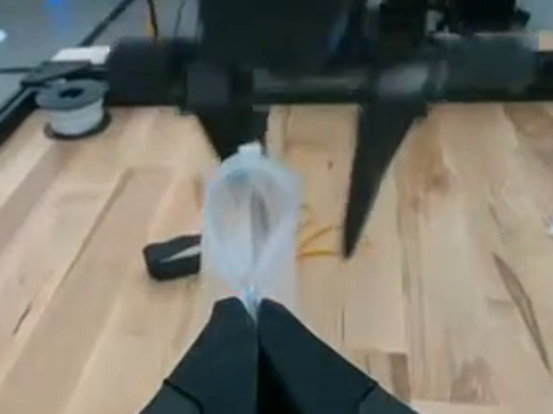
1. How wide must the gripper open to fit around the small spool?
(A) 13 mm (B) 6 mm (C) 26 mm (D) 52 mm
D
